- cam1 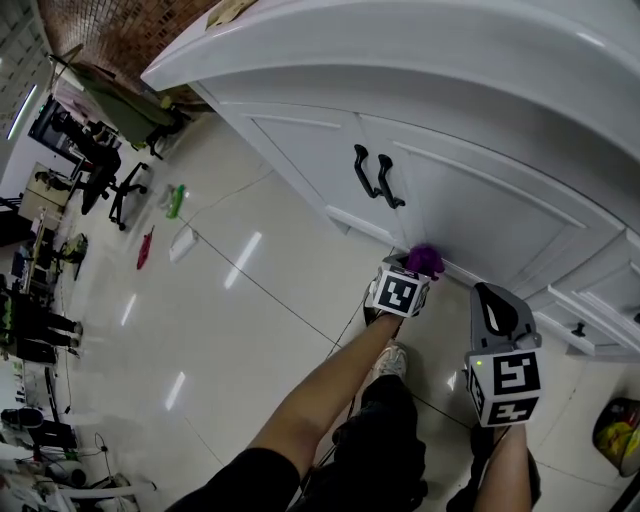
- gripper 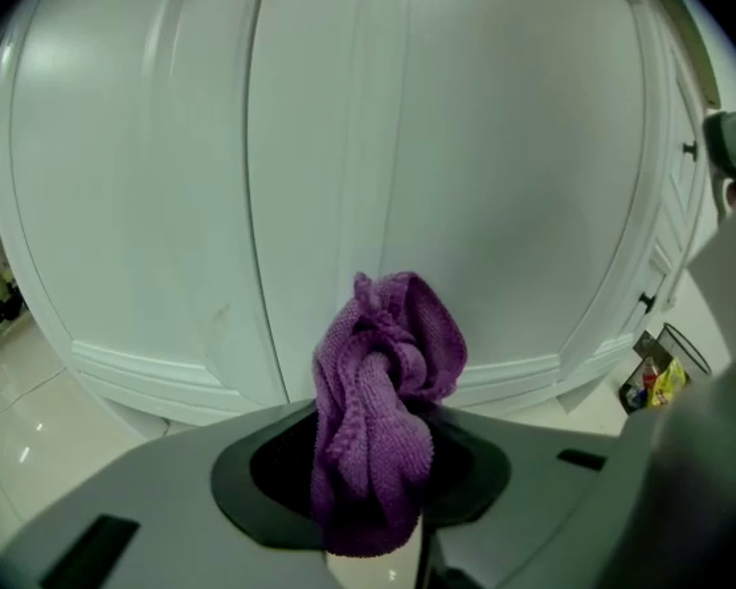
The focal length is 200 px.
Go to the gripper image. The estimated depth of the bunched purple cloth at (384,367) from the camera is 65 millimeters.
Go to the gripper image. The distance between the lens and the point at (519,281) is 103 millimeters.
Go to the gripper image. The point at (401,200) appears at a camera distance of 71 millimeters.
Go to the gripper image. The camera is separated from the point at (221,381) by 106 millimeters.
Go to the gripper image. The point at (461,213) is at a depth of 78 millimeters.
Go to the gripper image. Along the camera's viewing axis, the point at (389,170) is 65 millimeters out.
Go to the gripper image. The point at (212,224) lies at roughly 64 millimeters from the camera.
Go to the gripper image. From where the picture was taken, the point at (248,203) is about 63 millimeters away.
